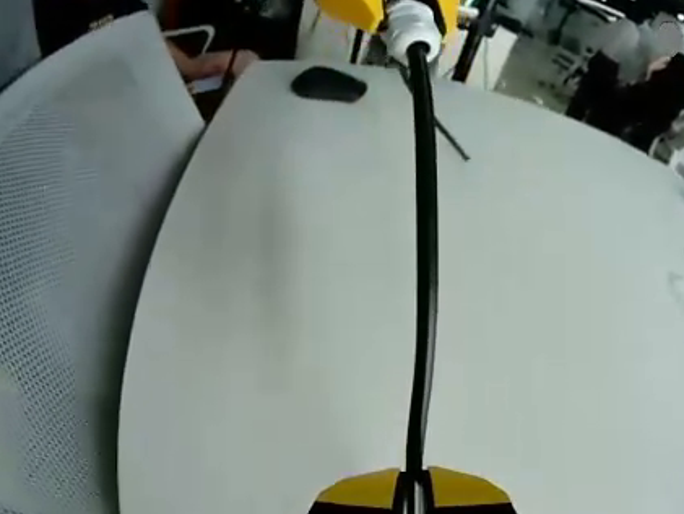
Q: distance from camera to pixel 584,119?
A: That's 233.8 cm.
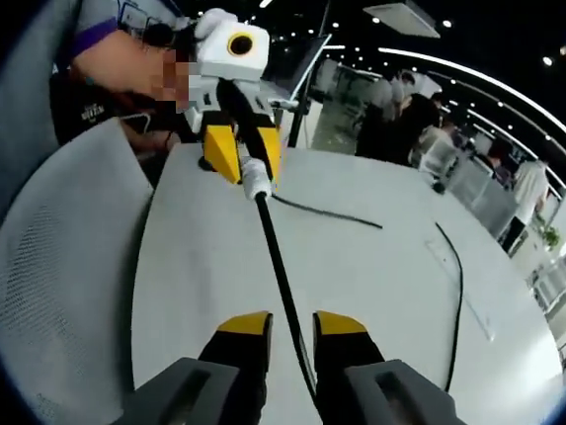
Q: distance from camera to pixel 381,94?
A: That's 243.7 cm.
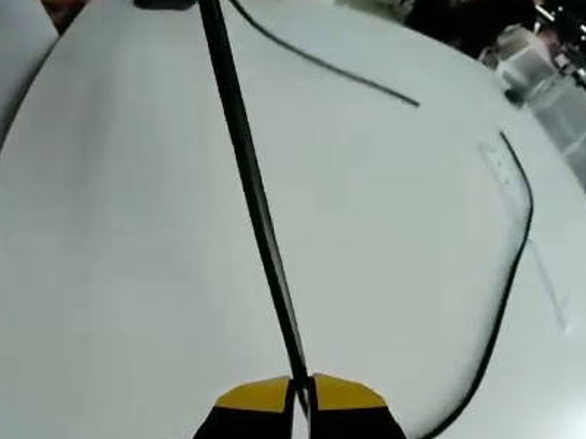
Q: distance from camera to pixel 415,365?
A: That's 19.2 cm.
